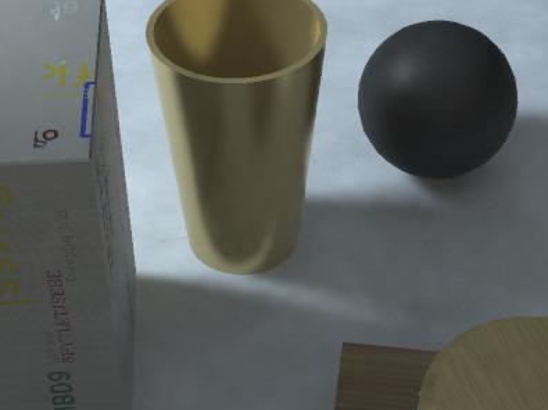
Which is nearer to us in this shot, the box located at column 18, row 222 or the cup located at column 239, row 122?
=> box
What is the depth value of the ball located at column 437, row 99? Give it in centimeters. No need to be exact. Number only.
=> 54
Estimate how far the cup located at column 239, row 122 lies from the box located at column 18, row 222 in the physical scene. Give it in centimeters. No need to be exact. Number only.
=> 11
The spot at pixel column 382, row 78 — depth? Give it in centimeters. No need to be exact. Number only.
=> 55
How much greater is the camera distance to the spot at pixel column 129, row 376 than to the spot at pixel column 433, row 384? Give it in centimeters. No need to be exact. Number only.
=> 13
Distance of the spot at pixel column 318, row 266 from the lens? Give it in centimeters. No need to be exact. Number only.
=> 55
